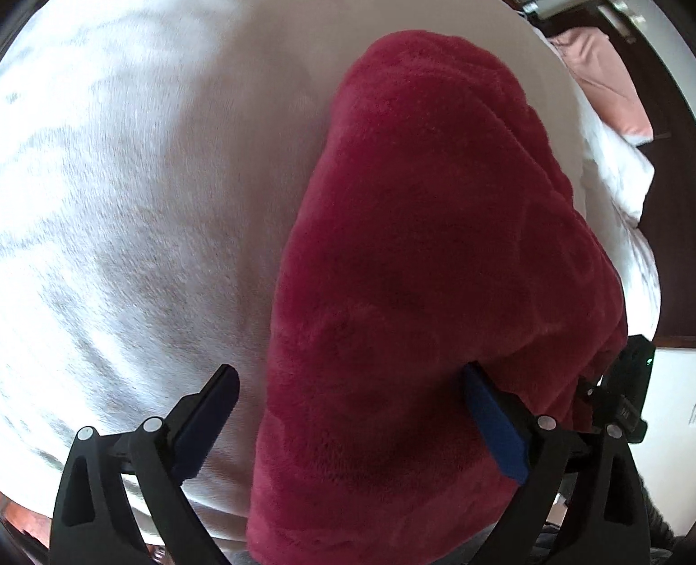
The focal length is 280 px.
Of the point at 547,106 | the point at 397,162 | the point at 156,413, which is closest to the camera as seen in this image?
the point at 397,162

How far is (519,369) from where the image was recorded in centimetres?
10.8

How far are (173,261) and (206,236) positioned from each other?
21 mm

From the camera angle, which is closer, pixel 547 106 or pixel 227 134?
pixel 227 134

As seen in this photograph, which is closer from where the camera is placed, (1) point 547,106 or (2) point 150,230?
(2) point 150,230

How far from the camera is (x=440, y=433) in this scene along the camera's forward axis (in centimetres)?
10.0

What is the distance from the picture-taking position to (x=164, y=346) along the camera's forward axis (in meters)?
0.118

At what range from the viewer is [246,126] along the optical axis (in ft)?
0.370

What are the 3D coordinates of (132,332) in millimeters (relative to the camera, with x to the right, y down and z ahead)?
(-113, 26, 112)

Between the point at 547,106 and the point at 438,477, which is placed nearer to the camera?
the point at 438,477

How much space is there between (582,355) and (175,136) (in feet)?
0.813

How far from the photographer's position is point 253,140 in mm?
113

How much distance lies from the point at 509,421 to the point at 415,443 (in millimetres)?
47

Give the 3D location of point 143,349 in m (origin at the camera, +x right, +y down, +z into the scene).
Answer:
(-0.108, 0.035, 0.114)

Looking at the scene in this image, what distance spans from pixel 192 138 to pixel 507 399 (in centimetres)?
17.4

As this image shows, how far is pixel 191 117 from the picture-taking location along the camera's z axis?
0.105 meters

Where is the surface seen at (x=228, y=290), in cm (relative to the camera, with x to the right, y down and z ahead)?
(-5.8, 0.4, 12.6)

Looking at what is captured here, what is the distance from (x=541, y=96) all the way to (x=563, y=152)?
0.088m

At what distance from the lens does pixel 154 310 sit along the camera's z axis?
0.115 meters

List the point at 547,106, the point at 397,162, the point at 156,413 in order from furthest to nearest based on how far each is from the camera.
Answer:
the point at 547,106 > the point at 156,413 > the point at 397,162

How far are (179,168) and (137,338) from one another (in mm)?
89

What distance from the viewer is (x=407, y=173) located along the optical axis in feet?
0.284

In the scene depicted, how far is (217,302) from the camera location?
0.125m
